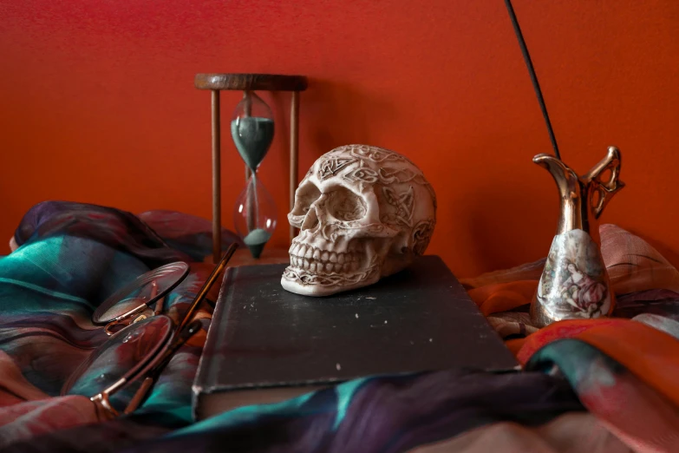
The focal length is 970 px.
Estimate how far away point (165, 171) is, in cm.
72.4
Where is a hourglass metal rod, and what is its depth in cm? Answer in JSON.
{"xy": [217, 178], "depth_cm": 67.7}
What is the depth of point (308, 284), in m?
0.522
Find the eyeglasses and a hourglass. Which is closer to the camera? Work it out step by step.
Eyeglasses: at (137, 339), depth ≈ 46.9 cm
Hourglass: at (251, 152), depth ≈ 65.0 cm
Depths: 46.9 < 65.0
Answer: eyeglasses
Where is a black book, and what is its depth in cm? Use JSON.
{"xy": [336, 334], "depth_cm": 47.3}
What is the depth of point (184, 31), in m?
0.690
